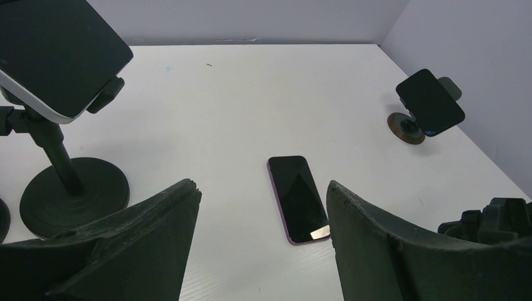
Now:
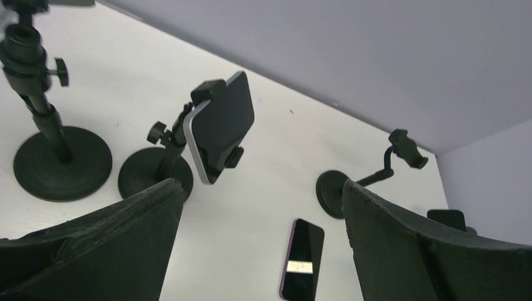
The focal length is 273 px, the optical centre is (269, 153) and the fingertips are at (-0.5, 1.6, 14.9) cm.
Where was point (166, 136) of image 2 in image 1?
[17, 118]
